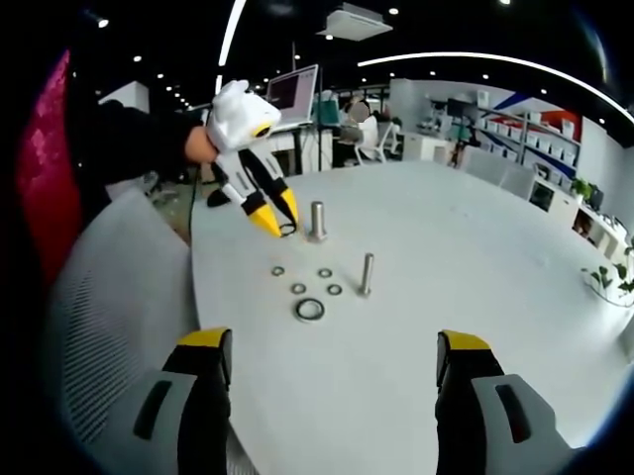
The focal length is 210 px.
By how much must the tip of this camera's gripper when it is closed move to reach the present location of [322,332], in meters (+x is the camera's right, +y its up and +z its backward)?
(-0.008, -0.035, -0.082)

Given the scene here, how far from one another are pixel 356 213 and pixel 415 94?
5.408 m

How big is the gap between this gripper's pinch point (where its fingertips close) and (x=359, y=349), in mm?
85

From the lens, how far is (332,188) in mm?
567

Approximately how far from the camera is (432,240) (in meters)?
0.351

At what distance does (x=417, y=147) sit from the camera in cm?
301.9

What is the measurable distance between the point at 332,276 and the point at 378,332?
0.102 meters

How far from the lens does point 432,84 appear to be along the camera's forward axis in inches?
139.30

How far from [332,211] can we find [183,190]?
372.9 cm

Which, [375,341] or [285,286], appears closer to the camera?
[375,341]

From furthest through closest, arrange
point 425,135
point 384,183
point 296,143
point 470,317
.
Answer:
1. point 425,135
2. point 296,143
3. point 384,183
4. point 470,317

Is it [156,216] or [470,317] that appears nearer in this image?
[470,317]

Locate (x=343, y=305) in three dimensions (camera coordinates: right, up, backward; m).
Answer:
(0.020, -0.075, -0.240)

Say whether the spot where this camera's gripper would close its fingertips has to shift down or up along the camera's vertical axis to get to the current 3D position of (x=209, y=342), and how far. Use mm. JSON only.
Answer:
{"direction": "up", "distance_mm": 20}

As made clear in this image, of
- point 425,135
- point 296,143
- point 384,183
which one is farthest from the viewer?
point 425,135

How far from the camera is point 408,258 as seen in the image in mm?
310

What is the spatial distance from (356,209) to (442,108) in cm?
482.6

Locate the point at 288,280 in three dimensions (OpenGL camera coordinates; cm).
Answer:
(-5.0, -5.2, -27.5)

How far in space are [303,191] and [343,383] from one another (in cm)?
47.8

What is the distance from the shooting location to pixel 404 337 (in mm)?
198

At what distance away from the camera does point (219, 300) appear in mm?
240

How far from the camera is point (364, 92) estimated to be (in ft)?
14.812

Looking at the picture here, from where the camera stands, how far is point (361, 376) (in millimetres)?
165

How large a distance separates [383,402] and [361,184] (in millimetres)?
560

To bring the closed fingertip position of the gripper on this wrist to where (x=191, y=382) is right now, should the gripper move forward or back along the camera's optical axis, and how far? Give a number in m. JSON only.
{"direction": "back", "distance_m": 0.079}

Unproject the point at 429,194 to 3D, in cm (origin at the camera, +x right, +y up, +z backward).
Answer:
(30.2, 13.8, -55.3)

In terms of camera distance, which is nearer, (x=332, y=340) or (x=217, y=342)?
(x=217, y=342)
